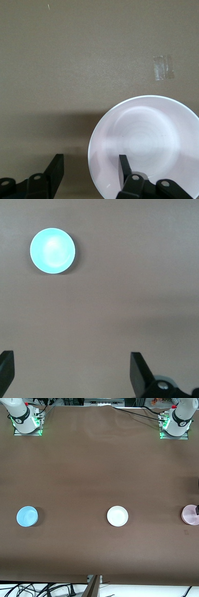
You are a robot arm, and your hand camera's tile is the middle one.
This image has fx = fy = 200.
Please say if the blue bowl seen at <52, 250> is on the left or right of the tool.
Left
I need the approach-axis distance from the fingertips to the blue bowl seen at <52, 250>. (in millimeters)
About 412 mm
